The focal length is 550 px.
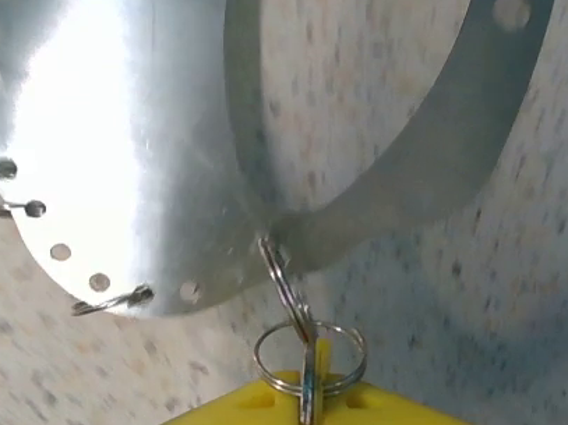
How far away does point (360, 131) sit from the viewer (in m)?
0.145

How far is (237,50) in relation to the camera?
134mm

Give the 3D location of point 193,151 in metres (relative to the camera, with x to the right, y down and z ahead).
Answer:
(-0.022, -0.015, 0.133)

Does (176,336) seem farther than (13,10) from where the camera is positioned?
Yes

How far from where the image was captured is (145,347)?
0.142 meters

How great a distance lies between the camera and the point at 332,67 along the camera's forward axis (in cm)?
14.0

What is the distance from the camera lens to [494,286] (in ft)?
0.528

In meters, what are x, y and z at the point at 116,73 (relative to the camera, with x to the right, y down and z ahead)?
(-0.039, -0.032, 0.127)

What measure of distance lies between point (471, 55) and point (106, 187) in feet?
0.335

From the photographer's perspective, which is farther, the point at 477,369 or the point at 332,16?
the point at 477,369

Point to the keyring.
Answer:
(307, 386)

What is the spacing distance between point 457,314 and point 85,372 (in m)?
0.103

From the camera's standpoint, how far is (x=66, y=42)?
124 millimetres

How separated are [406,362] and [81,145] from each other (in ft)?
0.349

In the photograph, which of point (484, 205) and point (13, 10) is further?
point (484, 205)

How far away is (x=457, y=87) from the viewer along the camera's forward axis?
0.148 m

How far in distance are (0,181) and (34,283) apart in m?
0.025

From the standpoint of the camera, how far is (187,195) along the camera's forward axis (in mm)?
135

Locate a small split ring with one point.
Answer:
(306, 350)
